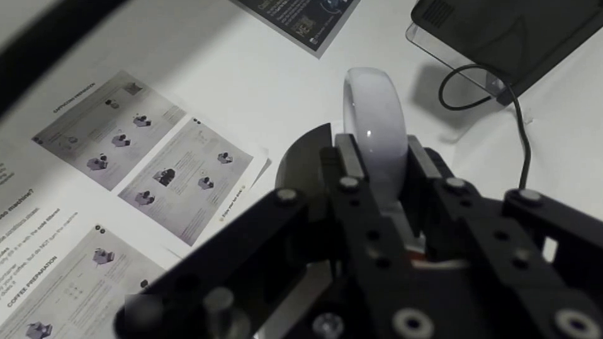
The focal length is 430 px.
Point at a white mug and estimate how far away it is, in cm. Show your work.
Location: (372, 108)
Endpoints: (356, 141), (406, 131)
Size in the image = sqrt((406 - 356)^2 + (141 - 131)^2) = 51 px
Real size ≈ 2.0 cm
Depth = focal length * real size / size in the image = 430 * 2.0 / 51 = 16.9 cm
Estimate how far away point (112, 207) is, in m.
0.521
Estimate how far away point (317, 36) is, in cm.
91.5
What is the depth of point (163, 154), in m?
0.591
